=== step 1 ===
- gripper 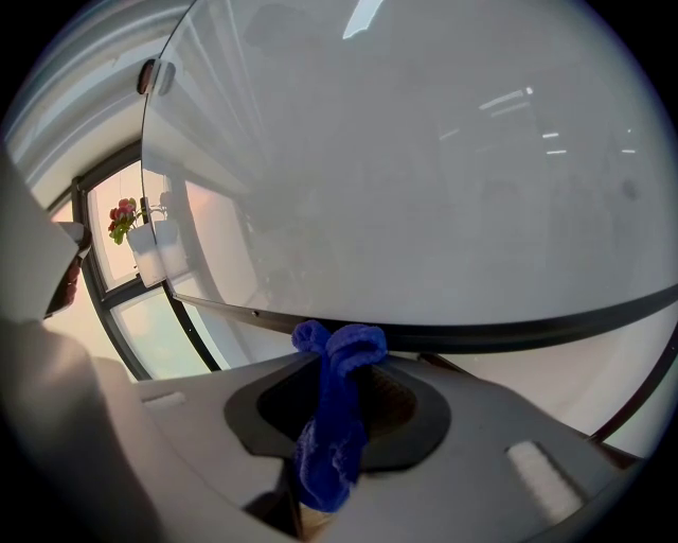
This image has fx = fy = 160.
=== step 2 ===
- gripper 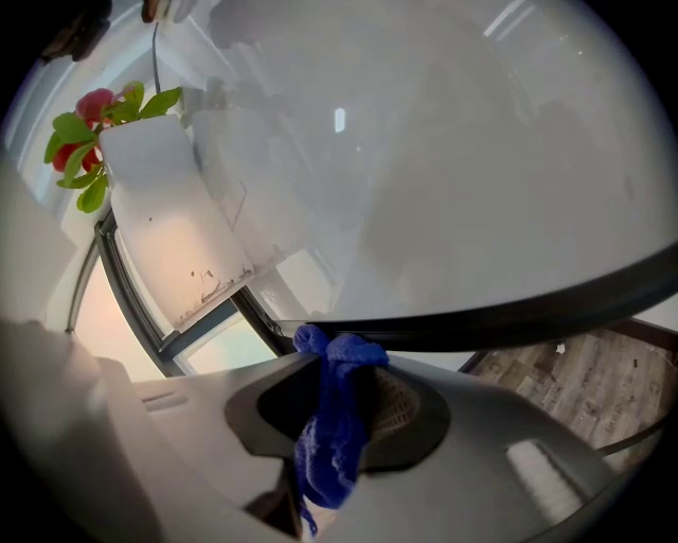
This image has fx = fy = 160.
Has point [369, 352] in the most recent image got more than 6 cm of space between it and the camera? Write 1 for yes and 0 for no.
1

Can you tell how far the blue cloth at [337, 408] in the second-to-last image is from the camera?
8.7 cm

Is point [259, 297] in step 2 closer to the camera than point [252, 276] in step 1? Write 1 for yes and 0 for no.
0

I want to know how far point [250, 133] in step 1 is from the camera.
7.5 cm

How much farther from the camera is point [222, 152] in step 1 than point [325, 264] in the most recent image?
2.2 cm

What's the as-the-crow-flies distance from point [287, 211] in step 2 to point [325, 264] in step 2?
2.7 cm

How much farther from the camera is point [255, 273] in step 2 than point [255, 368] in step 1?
4.0 cm

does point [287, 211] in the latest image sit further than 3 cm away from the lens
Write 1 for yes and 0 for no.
1

